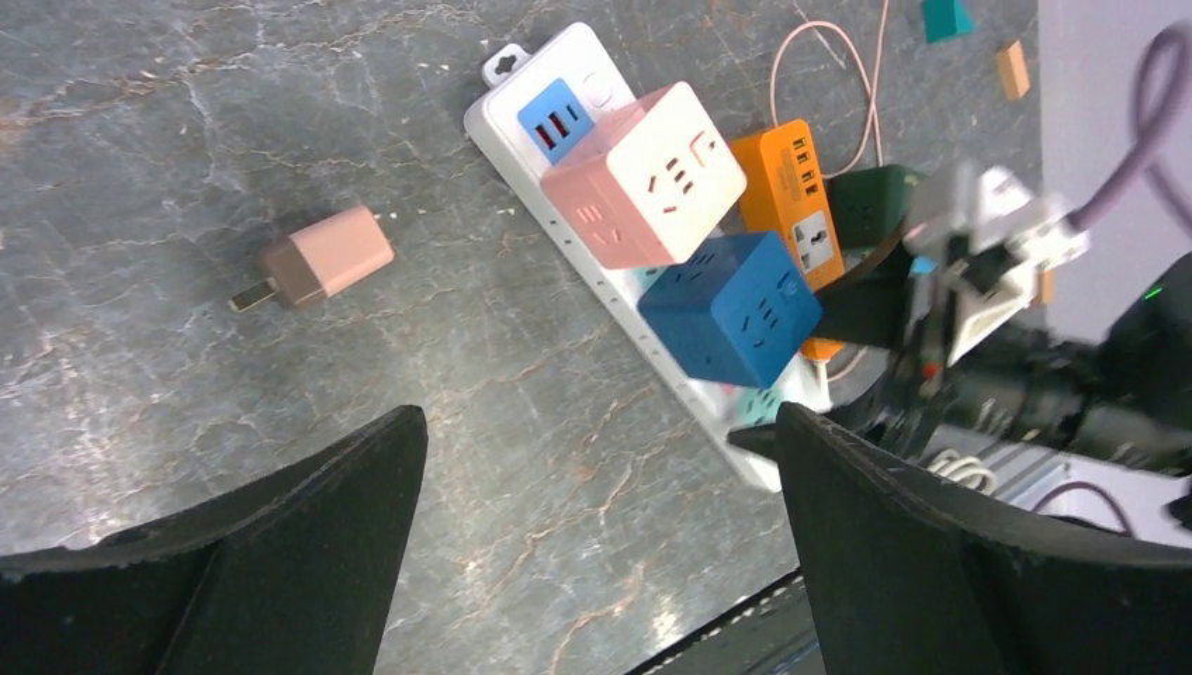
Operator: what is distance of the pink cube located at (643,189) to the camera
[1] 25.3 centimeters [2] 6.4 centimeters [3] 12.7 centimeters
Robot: 1
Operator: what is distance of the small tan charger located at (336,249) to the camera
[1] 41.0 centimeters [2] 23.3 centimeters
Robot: 2
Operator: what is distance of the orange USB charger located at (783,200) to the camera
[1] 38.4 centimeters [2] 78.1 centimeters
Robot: 1
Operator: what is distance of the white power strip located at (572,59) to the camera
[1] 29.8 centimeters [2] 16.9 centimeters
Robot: 1
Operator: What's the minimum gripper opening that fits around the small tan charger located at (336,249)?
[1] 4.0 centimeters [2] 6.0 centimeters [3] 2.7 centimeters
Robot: 3
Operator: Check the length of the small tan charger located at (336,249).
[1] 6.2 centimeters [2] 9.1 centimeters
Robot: 1
